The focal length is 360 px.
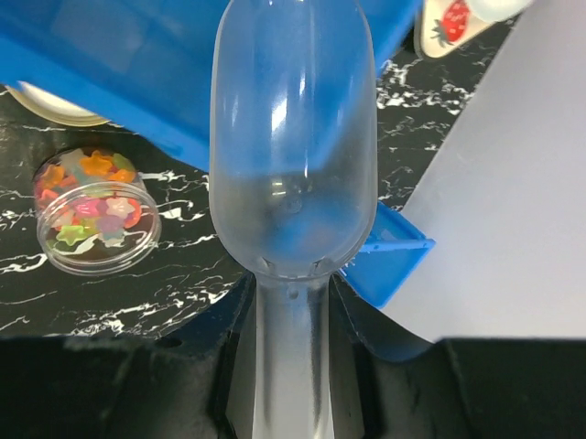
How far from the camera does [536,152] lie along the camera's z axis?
0.501 meters

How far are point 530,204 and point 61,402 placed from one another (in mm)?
602

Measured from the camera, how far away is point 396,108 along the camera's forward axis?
471mm

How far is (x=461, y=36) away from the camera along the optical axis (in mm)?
428

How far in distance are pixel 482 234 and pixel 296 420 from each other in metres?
0.544

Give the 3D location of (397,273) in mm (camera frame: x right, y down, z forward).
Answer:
(166, 81, 587)

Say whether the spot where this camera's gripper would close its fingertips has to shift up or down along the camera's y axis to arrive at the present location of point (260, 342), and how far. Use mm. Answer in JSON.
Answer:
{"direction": "down", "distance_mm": 20}

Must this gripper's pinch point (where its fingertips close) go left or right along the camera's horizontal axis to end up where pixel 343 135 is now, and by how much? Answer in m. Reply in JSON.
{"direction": "right", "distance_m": 0.018}

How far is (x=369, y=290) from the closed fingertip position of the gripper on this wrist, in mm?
495

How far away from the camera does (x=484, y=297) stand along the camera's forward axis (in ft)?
1.888

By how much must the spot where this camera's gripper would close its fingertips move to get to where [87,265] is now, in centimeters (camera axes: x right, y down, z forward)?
(-16.5, 1.4, 13.5)

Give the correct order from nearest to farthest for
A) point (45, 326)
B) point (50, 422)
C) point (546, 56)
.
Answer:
point (50, 422), point (45, 326), point (546, 56)

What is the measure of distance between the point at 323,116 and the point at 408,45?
0.351 m

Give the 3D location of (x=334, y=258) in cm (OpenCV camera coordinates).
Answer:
(1.3, 1.2, 12.3)

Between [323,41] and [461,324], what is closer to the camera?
[323,41]

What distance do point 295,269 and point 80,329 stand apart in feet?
1.274

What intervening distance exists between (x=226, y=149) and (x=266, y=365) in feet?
0.245

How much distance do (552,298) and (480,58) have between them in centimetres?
35.6

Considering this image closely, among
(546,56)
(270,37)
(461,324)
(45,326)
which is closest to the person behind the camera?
(270,37)

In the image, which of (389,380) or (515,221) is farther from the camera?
(515,221)

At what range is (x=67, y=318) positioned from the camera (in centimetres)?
38.2

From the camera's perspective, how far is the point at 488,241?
564 mm

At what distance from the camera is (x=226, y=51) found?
126 mm

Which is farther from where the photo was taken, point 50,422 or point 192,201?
point 192,201

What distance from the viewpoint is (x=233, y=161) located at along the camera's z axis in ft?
0.410

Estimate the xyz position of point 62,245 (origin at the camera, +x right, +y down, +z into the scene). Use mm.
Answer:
(-177, 17, 268)

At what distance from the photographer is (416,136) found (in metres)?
0.540
